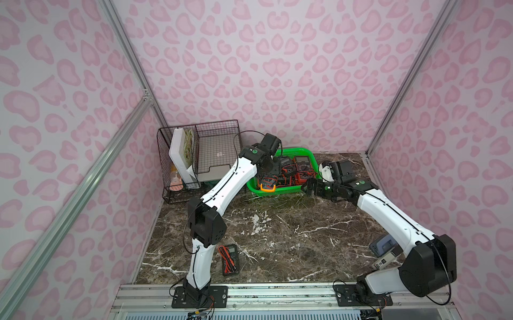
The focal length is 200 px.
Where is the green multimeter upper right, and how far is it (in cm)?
(288, 168), 97.7 cm
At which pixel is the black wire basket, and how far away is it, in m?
(188, 155), 0.976 m
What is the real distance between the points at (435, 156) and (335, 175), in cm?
47.8
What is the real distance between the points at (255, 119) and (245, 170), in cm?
57.9
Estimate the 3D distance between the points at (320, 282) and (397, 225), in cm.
45.8
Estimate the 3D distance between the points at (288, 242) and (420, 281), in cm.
52.1
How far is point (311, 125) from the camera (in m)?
1.12
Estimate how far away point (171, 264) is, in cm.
83.1
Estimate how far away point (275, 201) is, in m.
1.02
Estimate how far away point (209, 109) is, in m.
1.04
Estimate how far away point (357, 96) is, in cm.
99.0
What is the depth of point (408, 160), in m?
0.96
